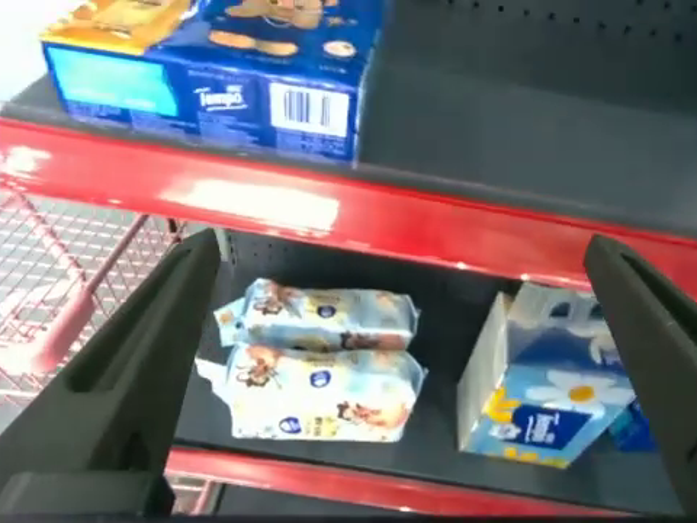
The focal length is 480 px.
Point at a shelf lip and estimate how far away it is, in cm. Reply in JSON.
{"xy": [249, 195], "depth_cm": 26.2}
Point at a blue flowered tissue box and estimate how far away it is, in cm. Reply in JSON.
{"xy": [546, 391], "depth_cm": 47.4}
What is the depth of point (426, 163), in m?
0.273
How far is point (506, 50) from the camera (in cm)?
40.6
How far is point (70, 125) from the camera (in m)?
0.263
